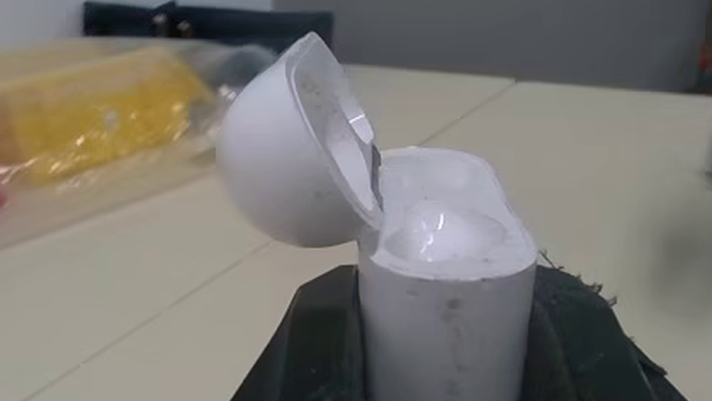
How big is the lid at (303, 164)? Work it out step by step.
Actual size ~ 2.2 cm
Opposite edges: (259, 77), (342, 242)
Size in the image = sqrt((342 - 259)**2 + (242 - 77)**2) = 185 px
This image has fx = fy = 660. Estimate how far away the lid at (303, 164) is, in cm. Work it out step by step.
Distance from the camera = focal length * actual size / size in the image = 660 * 2.2 / 185 = 7.8 cm
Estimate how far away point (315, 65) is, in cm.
8.1
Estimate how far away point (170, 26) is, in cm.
68.5
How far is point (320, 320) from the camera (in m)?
0.073
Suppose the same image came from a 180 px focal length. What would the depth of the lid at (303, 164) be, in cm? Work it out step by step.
Distance from the camera = focal length * actual size / size in the image = 180 * 2.2 / 185 = 2.1 cm
